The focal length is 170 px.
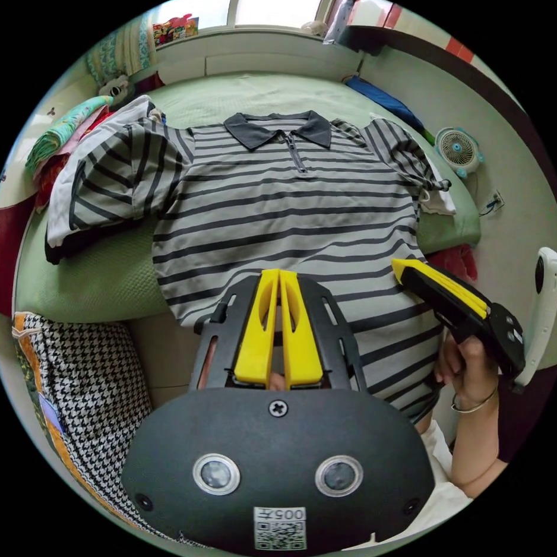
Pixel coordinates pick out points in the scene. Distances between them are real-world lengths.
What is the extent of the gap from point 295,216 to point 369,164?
0.23 metres

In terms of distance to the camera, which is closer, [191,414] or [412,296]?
[191,414]

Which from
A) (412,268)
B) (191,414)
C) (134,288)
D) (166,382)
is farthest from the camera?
(166,382)

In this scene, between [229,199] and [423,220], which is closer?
[229,199]

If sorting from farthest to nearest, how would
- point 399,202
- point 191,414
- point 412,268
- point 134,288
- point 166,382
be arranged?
1. point 166,382
2. point 399,202
3. point 134,288
4. point 412,268
5. point 191,414

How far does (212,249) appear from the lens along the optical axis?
8.59 inches

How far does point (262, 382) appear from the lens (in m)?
0.06

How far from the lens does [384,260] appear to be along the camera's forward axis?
217mm

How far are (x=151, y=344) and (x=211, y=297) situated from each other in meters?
0.54

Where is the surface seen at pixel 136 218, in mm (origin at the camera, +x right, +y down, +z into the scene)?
(-202, -87, 179)

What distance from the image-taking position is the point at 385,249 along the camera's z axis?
232 millimetres

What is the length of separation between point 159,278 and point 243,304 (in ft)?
0.60

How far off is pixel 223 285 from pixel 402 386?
27.6cm

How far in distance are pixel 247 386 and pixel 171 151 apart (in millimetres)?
339

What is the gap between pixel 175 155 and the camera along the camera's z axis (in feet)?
0.68

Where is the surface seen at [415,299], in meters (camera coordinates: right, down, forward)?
(0.184, 0.027, 0.178)

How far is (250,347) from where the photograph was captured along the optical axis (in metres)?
0.07

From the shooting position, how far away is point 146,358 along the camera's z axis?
1.582ft

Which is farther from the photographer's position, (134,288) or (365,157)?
(365,157)

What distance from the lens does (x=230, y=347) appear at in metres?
0.07

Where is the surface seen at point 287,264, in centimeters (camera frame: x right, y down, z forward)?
(1.2, -1.9, 22.4)

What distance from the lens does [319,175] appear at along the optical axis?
25.8 cm

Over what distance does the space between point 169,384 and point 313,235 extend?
0.70 m
